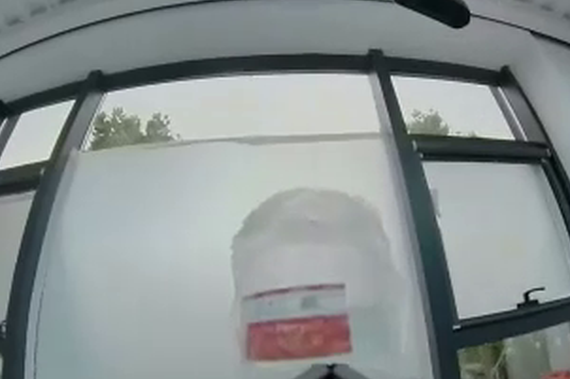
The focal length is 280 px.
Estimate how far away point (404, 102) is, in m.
1.45
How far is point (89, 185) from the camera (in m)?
1.14
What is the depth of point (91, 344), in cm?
87.7
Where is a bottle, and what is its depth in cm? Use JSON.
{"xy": [308, 276], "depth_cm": 39.0}
